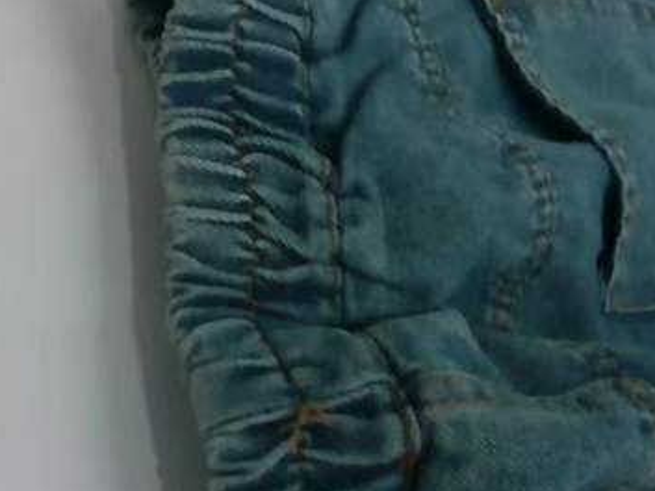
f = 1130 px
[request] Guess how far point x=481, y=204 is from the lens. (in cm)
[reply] 29.6 centimeters
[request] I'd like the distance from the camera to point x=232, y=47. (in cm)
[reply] 27.8 centimeters
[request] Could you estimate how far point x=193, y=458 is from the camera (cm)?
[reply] 24.7 centimeters
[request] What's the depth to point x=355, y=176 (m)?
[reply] 0.285 meters
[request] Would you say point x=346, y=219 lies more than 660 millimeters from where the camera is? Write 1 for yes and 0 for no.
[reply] 0
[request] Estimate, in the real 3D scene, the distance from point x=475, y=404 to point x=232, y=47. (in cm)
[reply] 10.4 centimeters
